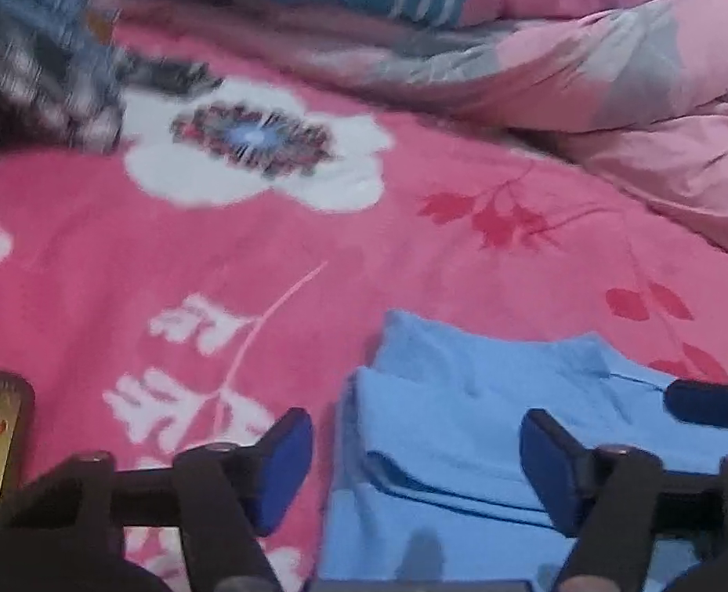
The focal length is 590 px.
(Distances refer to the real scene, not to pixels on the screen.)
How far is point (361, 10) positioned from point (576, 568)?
1.982 feet

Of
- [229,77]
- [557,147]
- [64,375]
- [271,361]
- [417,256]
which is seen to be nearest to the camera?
[64,375]

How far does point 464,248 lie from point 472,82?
0.253 m

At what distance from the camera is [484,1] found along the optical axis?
1.850 ft

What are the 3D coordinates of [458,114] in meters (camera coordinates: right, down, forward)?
(0.102, -0.199, 0.615)

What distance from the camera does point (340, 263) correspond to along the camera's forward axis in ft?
1.091

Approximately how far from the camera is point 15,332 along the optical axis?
206 mm

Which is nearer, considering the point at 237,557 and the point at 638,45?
the point at 237,557

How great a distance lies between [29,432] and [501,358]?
8.70 inches

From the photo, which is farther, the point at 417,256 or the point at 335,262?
the point at 417,256

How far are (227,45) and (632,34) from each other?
46.6 cm

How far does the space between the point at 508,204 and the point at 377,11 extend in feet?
0.832

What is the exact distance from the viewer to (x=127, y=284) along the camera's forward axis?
0.250 metres

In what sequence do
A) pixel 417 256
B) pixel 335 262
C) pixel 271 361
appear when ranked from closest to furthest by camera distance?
pixel 271 361, pixel 335 262, pixel 417 256

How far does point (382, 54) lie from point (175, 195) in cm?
33.1

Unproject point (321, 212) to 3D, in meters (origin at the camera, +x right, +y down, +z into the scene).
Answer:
(-0.027, -0.053, 0.375)

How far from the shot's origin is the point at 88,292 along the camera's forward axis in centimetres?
23.7

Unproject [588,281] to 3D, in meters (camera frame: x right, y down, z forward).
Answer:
(0.172, -0.011, 0.427)

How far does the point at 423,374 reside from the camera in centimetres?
24.2

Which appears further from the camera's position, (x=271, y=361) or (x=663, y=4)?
(x=663, y=4)

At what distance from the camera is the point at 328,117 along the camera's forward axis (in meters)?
0.516

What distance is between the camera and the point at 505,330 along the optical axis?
33.0 centimetres

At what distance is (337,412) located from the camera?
230 mm
